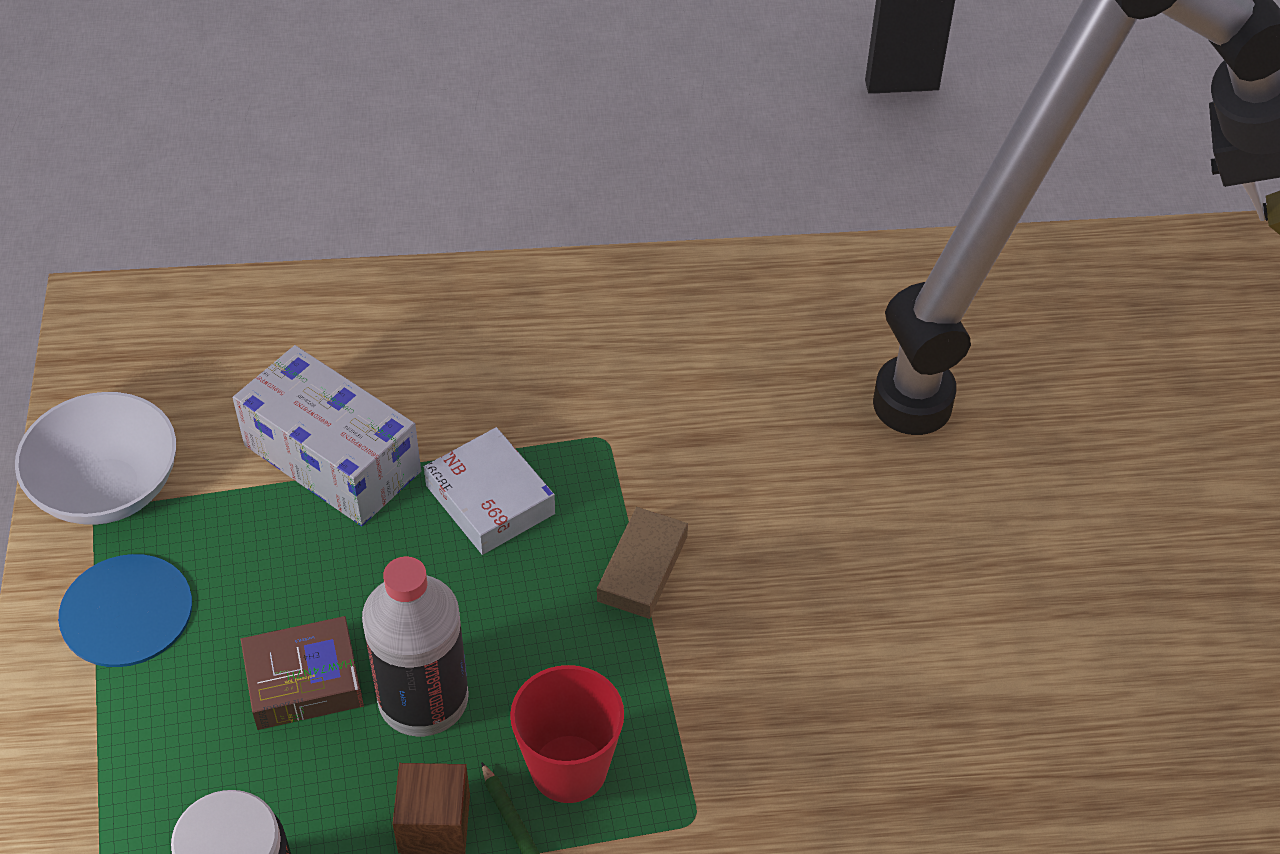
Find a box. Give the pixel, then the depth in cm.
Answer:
(489, 490), 154.7 cm

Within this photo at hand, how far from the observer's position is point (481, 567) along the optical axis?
5.031 feet

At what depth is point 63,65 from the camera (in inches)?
115.43

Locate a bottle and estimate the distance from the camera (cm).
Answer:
[415,650], 134.4 cm

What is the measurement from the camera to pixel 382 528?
5.106 feet

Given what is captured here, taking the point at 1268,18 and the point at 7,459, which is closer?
the point at 1268,18

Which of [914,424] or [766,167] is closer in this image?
[914,424]

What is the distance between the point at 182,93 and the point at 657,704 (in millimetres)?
1764

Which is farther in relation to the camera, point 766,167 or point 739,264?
point 766,167

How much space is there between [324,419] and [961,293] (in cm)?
52.7

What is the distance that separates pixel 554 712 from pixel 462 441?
0.300 metres

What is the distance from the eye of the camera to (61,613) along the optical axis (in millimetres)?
1496

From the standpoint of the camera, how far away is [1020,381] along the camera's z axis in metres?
1.665

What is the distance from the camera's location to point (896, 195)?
277.5 centimetres

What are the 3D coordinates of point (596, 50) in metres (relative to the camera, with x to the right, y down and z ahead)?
(-0.069, -0.593, 2.970)

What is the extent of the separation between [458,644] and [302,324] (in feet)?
1.438

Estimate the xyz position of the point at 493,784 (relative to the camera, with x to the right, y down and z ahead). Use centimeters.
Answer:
(-10.9, 26.5, 139.9)

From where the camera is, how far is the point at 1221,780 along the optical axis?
1421 millimetres

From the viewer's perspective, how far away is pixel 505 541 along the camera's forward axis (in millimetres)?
1548
